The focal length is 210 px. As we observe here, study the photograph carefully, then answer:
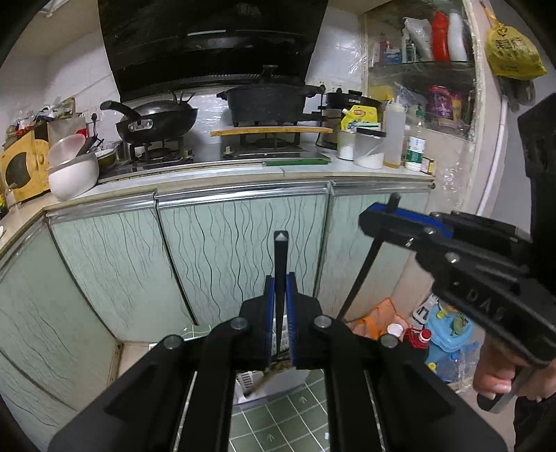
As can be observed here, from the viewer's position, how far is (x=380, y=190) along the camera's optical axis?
1.890 ft

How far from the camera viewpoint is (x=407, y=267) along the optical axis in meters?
0.797

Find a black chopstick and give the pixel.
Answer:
(280,254)

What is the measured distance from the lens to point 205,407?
0.040m

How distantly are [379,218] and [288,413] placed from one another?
0.410 metres

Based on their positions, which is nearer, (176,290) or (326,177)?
(326,177)

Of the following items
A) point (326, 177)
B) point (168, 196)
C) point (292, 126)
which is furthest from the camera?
point (292, 126)

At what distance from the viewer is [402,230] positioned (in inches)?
4.17

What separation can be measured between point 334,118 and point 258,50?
0.438 m

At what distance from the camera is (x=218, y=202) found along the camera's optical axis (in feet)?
1.665

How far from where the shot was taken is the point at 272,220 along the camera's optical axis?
564 millimetres

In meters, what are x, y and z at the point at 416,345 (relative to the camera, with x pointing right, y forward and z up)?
(0.485, 0.550, -0.403)

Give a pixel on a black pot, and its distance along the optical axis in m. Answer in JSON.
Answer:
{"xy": [268, 104], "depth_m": 0.606}

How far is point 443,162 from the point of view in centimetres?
54.5

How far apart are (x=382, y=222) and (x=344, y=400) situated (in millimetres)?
103

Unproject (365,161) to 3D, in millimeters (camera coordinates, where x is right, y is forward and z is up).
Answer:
(267, 590, 209)

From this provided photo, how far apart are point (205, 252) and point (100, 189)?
0.362 m

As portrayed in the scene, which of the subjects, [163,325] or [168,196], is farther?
[163,325]

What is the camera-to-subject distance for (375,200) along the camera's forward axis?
23.14 inches
